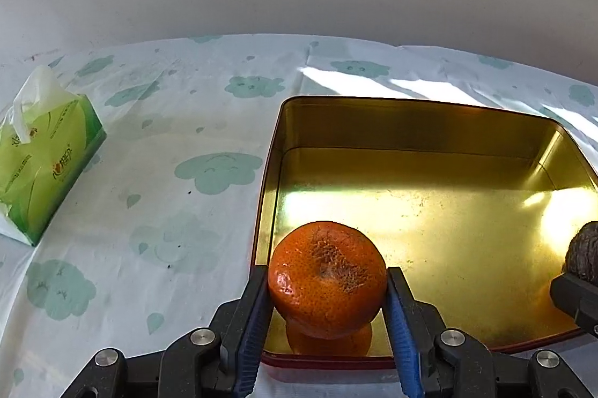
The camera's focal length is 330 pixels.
For this image, determine the depth of the gold-lined tin at pixel (431, 126).
Options: 130 millimetres | 246 millimetres
Answer:
246 millimetres
Can you tell whether the firm round orange mandarin at pixel (328, 278) is broader than 20 millimetres?
Options: Yes | No
Answer:
Yes
Camera distance of the firm round orange mandarin at pixel (328, 278)?
Options: 99 millimetres | 54 millimetres
Answer:
99 millimetres
